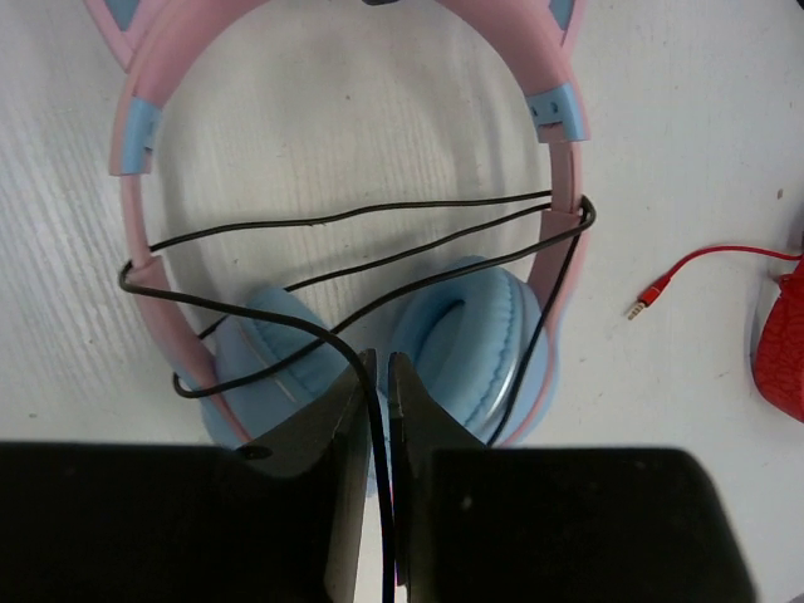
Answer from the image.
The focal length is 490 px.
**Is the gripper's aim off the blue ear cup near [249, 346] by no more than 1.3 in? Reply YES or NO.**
NO

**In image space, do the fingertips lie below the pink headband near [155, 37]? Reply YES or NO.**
YES

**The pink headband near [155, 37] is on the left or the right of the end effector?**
left

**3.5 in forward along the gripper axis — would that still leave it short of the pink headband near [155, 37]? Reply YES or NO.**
NO

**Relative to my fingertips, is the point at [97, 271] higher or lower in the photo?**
higher

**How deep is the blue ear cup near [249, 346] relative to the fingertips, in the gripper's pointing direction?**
about 1.5 cm

